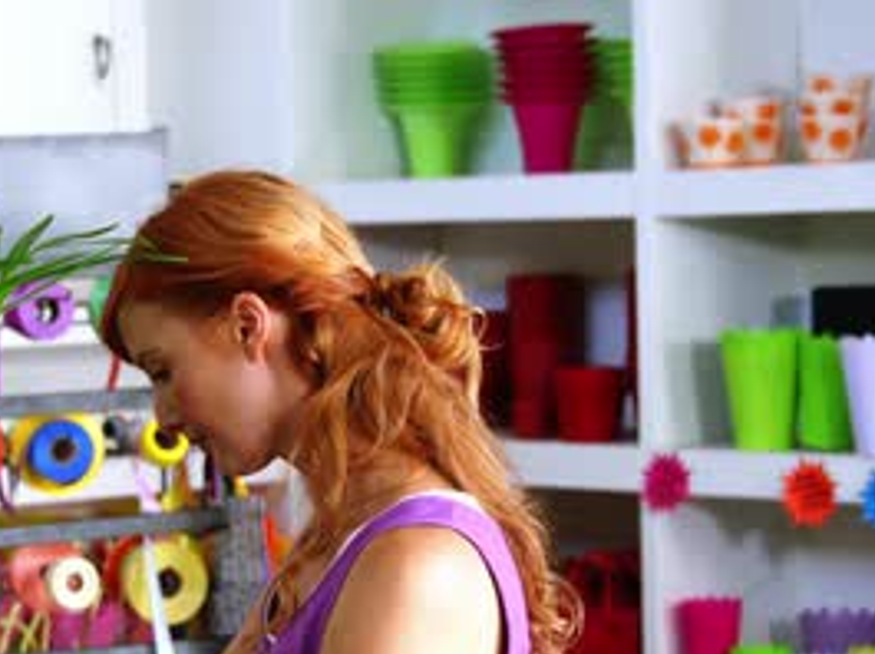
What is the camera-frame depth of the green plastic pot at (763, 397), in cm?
331.2
